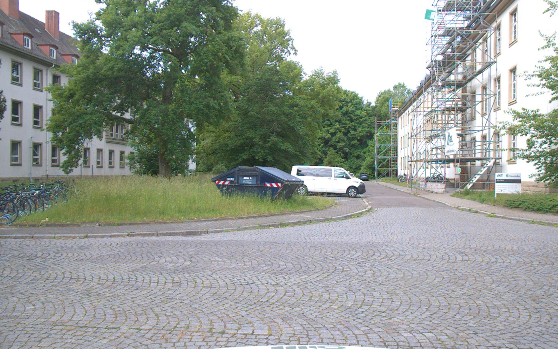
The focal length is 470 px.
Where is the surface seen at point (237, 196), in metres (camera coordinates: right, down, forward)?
(-1.73, 0.87, 17.42)

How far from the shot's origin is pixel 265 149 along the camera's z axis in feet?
166

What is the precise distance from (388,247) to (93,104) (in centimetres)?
2880

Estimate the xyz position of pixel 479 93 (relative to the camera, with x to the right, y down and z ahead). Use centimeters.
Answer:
(1513, -575, 3630)

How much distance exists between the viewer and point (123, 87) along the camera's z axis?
3711cm

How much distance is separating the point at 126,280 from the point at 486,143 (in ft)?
107

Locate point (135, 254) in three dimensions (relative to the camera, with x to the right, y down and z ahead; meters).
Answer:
(-2.73, 1.45, 8.63)

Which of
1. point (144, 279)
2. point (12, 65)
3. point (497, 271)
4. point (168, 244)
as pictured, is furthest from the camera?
point (12, 65)

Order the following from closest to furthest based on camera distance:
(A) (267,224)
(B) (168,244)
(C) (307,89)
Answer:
(B) (168,244) < (A) (267,224) < (C) (307,89)

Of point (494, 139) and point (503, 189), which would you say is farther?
point (494, 139)

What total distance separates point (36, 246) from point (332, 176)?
23.1m

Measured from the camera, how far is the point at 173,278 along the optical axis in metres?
6.63

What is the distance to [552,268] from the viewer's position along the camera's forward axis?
7.54 metres

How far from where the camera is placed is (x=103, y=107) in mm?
34677

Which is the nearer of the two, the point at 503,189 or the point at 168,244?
the point at 168,244

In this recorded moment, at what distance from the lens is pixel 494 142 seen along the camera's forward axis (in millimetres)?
32563

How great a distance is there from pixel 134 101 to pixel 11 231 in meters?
28.5

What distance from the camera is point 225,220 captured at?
15.4m

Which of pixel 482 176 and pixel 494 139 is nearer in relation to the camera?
pixel 494 139

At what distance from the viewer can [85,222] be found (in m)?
13.8

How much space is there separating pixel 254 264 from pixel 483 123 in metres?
32.0

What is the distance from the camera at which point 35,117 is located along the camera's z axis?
156 feet

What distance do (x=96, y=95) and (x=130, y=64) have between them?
13.8 ft
